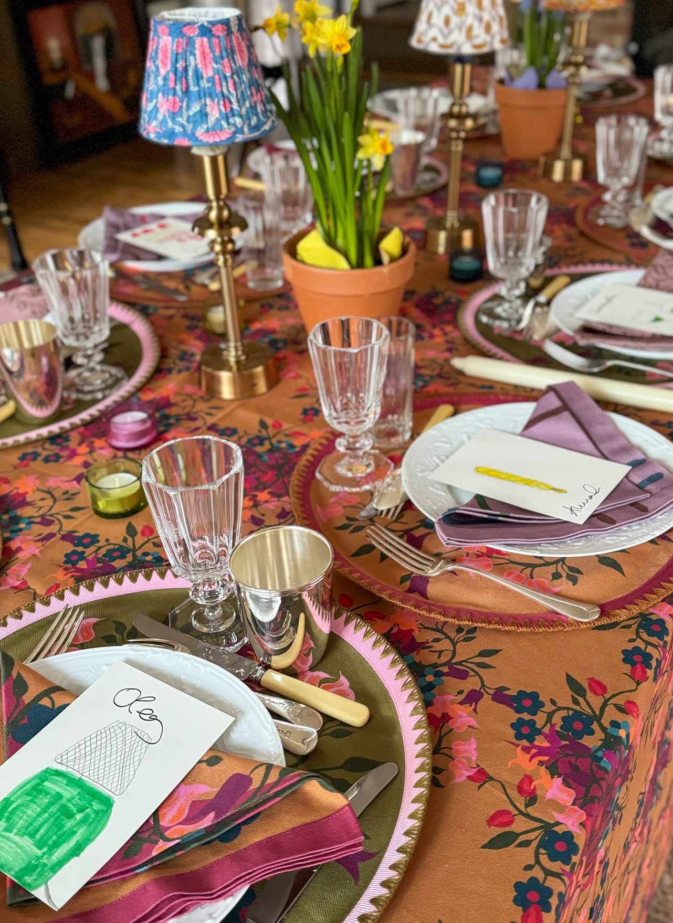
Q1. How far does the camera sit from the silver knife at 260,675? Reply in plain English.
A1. From where the picture was taken, the silver knife at 260,675 is about 908 millimetres away.

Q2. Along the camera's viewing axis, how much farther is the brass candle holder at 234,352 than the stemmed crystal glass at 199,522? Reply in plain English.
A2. The range offset of the brass candle holder at 234,352 beyond the stemmed crystal glass at 199,522 is 349 millimetres.

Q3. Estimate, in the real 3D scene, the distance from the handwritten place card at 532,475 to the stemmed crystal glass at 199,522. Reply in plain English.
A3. The stemmed crystal glass at 199,522 lies at a distance from the handwritten place card at 532,475 of about 287 millimetres.

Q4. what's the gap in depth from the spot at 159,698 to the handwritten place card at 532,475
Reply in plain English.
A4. Depth-wise, the handwritten place card at 532,475 exceeds the spot at 159,698 by 190 millimetres.

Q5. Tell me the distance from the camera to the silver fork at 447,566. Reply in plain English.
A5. The silver fork at 447,566 is at a depth of 993 millimetres.

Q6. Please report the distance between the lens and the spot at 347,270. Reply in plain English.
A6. The spot at 347,270 sits 1249 millimetres from the camera.

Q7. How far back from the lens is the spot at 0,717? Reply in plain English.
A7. The z-distance from the camera to the spot at 0,717 is 865 millimetres.

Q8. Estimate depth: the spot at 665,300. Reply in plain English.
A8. In camera coordinates, the spot at 665,300 has a depth of 1345 millimetres.

